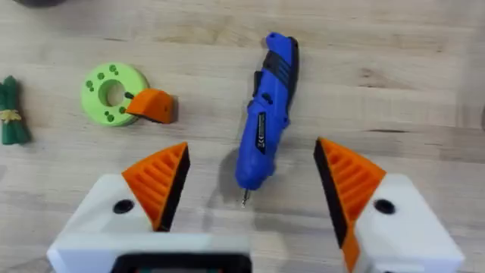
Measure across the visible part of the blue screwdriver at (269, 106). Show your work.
Actual size ~ 19.9 cm
Edges: (253, 189), (284, 36)
Size in the image = sqrt((284 - 253)**2 + (189 - 36)**2) = 156 px
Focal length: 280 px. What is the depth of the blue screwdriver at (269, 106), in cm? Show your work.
Distance from the camera = focal length * actual size / size in the image = 280 * 19.9 / 156 = 35.7 cm
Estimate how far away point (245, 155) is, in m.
0.339
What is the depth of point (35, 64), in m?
0.407
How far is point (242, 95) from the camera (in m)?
0.388
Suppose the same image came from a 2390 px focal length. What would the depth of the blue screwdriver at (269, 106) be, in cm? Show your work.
Distance from the camera = focal length * actual size / size in the image = 2390 * 19.9 / 156 = 304.9 cm
